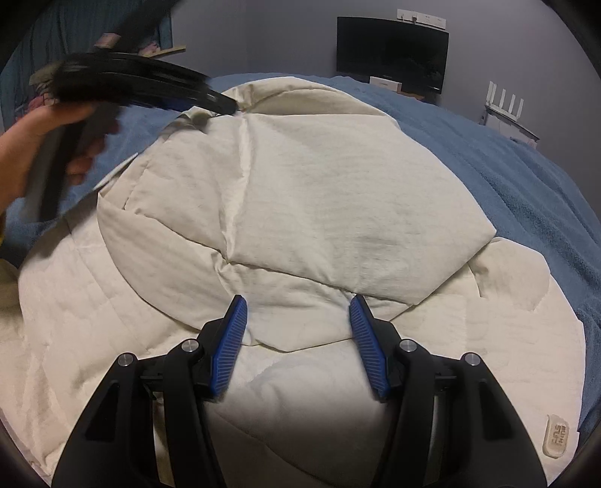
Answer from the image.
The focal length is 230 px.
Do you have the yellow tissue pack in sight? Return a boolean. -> false
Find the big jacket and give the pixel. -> 300,210
